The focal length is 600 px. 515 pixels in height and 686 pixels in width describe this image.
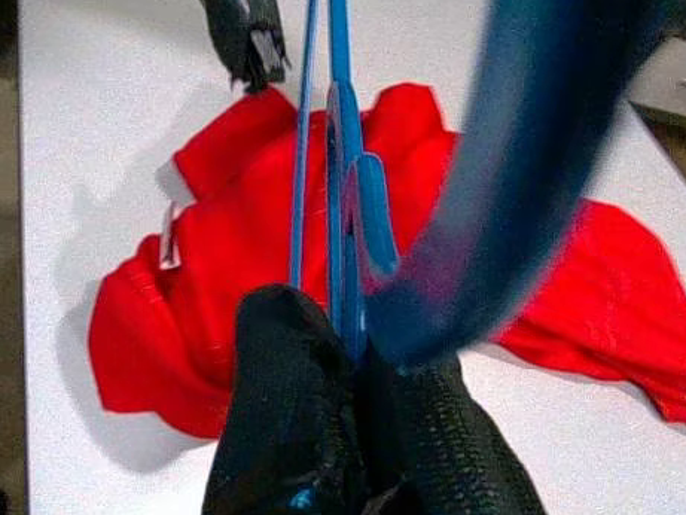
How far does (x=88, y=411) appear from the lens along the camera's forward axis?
245mm

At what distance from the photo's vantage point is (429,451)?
61mm

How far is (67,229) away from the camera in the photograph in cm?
29.4

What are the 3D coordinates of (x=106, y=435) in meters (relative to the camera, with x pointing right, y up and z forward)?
(-0.098, -0.074, 0.243)

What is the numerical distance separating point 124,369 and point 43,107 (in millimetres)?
176

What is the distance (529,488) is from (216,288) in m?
0.22

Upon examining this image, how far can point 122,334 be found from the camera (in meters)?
0.25

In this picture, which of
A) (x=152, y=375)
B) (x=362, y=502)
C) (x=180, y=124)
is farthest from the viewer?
(x=180, y=124)

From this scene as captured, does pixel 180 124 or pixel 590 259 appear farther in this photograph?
pixel 590 259

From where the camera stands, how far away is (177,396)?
0.799 ft

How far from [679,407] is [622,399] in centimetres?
4.4

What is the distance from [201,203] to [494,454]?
0.25 m

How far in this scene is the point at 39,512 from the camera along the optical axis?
0.22 metres

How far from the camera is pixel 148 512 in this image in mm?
233

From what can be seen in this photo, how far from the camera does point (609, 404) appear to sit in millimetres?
413

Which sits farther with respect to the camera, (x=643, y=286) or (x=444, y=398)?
(x=643, y=286)

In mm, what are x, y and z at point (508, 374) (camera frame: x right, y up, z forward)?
(101, -73, 382)

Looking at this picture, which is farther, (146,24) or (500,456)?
(146,24)

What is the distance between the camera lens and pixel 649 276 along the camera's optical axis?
0.51 m

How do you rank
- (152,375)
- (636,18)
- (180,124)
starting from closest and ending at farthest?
(636,18) → (152,375) → (180,124)

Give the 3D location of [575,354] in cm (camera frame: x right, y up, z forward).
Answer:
(15.2, -6.5, 41.0)

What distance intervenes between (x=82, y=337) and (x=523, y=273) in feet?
0.81

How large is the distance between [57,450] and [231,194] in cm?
13.8
